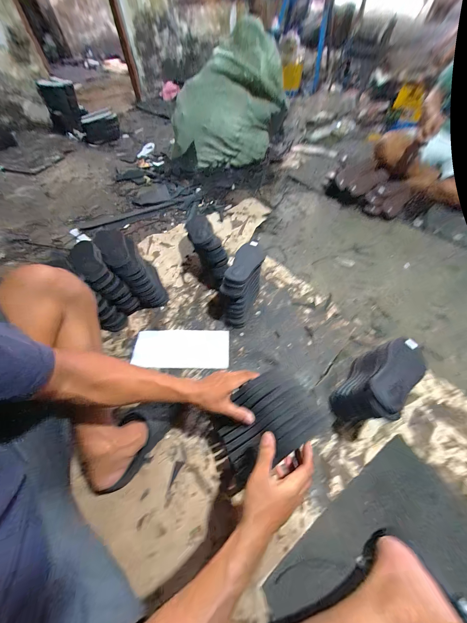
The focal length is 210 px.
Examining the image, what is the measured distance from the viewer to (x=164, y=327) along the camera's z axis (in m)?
0.697

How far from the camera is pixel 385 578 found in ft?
1.149

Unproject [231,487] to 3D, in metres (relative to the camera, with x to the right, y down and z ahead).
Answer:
(-0.006, 0.400, 0.475)

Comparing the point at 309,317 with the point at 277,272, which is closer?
the point at 309,317

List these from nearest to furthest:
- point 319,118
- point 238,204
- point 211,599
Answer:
point 211,599 < point 238,204 < point 319,118

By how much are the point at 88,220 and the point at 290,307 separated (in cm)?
108.2

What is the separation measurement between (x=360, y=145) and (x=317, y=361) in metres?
1.545

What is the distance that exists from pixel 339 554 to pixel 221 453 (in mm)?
292

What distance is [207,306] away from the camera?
2.457ft

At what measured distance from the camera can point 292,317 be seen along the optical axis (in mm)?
725

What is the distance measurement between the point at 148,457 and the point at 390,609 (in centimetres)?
49.5

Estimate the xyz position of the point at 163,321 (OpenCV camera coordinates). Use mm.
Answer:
(-242, 33, 717)

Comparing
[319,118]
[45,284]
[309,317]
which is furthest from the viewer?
[319,118]

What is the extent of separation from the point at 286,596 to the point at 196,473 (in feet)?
0.846

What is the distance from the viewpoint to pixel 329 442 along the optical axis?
0.522 metres

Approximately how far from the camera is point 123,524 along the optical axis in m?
0.435

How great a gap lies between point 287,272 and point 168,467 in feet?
2.398

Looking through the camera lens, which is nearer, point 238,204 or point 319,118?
point 238,204

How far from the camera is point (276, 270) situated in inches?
33.22

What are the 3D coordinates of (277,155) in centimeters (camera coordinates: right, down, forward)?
(29.6, -103.9, 139.3)

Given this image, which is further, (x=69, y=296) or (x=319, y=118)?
(x=319, y=118)

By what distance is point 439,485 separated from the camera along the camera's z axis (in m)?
0.475

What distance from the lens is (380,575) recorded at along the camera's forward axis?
0.353m
